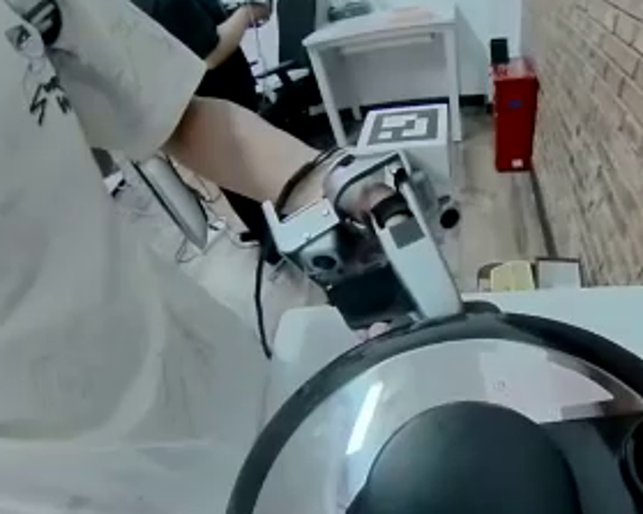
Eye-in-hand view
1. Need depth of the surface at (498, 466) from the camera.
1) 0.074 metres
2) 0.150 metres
1
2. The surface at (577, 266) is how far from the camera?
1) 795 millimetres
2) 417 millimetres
1
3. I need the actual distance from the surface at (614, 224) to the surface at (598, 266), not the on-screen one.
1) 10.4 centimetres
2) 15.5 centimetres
2
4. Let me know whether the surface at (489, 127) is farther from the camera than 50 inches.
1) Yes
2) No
1
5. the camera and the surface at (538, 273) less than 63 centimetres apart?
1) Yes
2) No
2
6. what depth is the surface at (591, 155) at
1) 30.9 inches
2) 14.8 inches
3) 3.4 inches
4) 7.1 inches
1
